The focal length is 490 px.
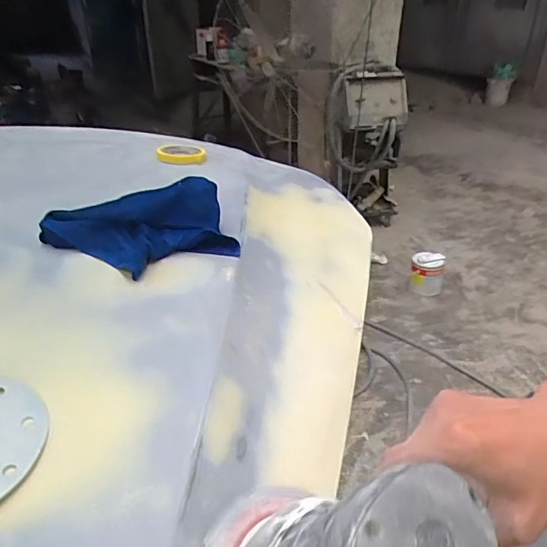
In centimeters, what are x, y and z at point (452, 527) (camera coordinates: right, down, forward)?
(8.5, 12.2, 23.5)

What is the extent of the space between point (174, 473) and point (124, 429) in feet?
0.20

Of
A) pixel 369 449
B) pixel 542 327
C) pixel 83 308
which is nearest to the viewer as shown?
pixel 83 308

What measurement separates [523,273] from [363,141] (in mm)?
1120

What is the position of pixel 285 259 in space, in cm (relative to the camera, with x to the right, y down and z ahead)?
(1.6, -1.9, 68.3)

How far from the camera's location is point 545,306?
2.26m

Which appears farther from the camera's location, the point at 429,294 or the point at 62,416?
the point at 429,294

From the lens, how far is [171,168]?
3.028 feet

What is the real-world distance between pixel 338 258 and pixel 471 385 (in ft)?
4.41

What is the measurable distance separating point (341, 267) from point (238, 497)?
379 millimetres

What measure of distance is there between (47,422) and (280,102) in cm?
233.6

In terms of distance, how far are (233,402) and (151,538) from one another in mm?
143

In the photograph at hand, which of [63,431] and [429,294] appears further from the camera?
[429,294]

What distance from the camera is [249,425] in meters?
0.45

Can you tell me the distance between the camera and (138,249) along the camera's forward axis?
0.61 m

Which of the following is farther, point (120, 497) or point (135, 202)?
point (135, 202)

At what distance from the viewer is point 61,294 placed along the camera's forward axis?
1.888ft

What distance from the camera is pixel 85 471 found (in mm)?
380

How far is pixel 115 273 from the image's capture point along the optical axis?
602 mm

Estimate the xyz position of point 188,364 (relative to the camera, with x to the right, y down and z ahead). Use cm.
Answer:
(-8.4, 9.0, 48.5)

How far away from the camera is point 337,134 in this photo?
8.933 feet

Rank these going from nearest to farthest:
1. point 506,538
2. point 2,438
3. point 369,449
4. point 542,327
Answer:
1. point 506,538
2. point 2,438
3. point 369,449
4. point 542,327

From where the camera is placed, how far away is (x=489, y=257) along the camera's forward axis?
2.68 m
